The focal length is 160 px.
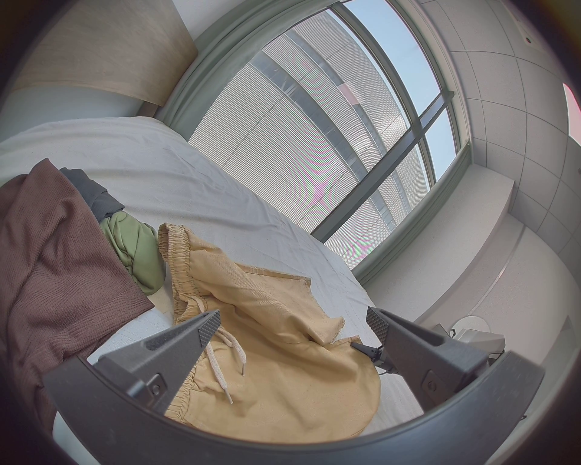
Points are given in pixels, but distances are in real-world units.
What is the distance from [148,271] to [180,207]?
229 mm

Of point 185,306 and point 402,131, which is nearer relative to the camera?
point 185,306

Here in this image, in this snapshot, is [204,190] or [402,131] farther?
[402,131]

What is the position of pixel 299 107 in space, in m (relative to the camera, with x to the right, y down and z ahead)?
(0.064, -0.900, 0.948)

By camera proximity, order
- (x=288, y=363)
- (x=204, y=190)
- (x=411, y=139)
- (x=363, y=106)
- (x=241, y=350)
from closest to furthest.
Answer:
(x=241, y=350) → (x=288, y=363) → (x=204, y=190) → (x=363, y=106) → (x=411, y=139)

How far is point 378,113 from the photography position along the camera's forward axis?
1093 mm

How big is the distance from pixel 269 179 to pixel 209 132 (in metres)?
0.551

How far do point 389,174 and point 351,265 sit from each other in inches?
44.54

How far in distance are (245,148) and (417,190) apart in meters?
2.014

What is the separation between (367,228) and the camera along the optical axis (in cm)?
162.4

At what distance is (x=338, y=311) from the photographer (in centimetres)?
54.8

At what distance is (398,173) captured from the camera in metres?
1.389

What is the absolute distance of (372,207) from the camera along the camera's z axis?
59.01 inches

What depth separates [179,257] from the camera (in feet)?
0.571

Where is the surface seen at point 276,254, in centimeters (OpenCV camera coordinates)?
(-4.8, 7.6, 55.5)

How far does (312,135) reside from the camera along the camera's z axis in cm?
108.0

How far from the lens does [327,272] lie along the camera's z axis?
844 millimetres

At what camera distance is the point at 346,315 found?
1.863ft

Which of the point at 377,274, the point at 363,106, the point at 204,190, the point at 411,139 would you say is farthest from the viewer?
the point at 377,274

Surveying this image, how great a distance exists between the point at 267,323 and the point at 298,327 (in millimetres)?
62

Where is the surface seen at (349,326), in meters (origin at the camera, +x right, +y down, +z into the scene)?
(0.224, 0.351, 0.514)

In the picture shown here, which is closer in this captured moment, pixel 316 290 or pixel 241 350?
pixel 241 350

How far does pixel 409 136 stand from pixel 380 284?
177.7cm
